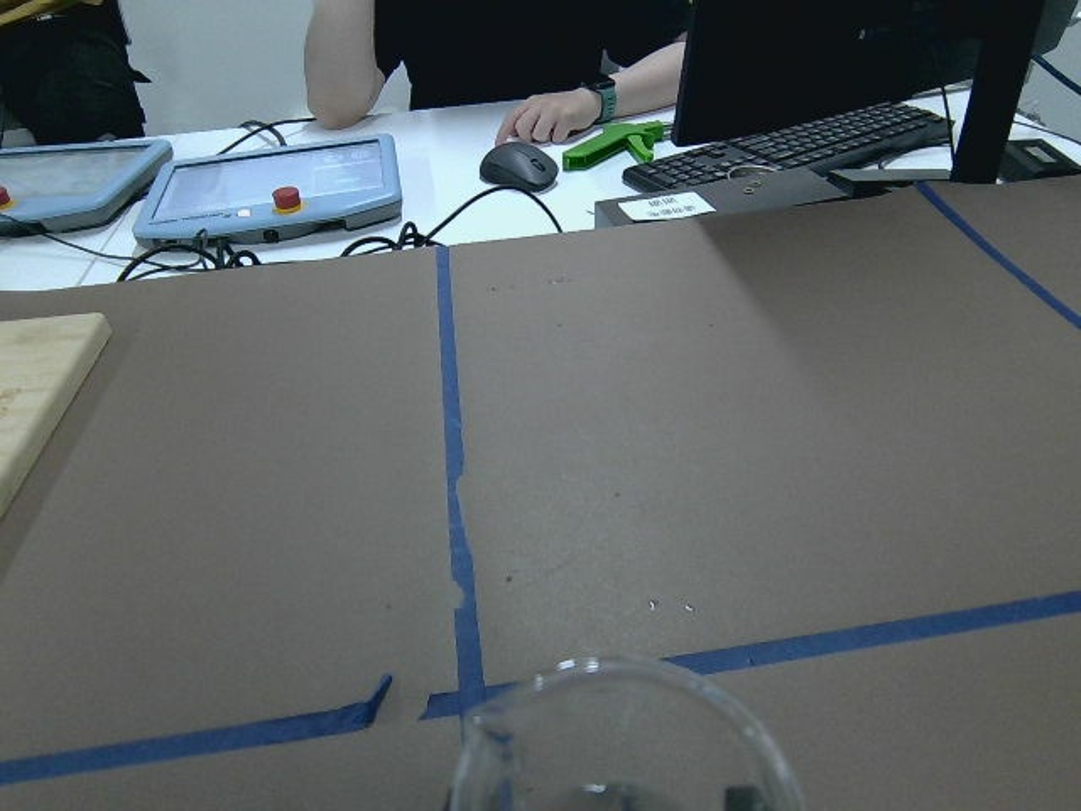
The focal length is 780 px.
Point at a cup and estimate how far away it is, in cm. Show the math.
Pixel: (620, 732)
Opposite edges: (460, 733), (771, 733)
Apparent size = 771 - 460 = 311 px
True size ~ 11.7 cm
Distance = focal length * true size / apparent size = 780 * 11.7 / 311 = 29.3 cm
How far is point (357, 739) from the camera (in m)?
0.300
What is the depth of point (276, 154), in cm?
100.6
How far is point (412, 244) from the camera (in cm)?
70.4
